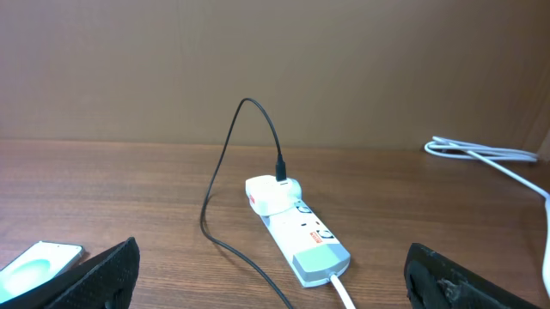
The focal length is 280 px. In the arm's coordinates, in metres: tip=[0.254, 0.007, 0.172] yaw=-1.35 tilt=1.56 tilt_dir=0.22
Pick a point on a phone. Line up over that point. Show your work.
Phone: pixel (48, 257)
Going straight down, the gripper lands: below the picture
Gap right in the picture: about -0.262 m
Gap up in the picture: about 0.166 m
Picture right, in the arm's axes = (cos(yaw), sin(yaw)) = (cos(-1.35), sin(-1.35)) = (0.219, -0.976)
Picture up, in the arm's axes = (-sin(yaw), cos(yaw)) = (0.976, 0.219)
Move = gap right * picture right + gap up * picture up = -0.262 * (0.219, -0.976) + 0.166 * (0.976, 0.219) = (0.105, 0.292) m
Target = tip + move = (0.254, 0.007) + (0.105, 0.292) = (0.359, 0.299) m
Distance to move = sqrt(0.105^2 + 0.292^2) = 0.310 m
Lined up already (within 0.02 m)? 0.310 >= 0.02, so no
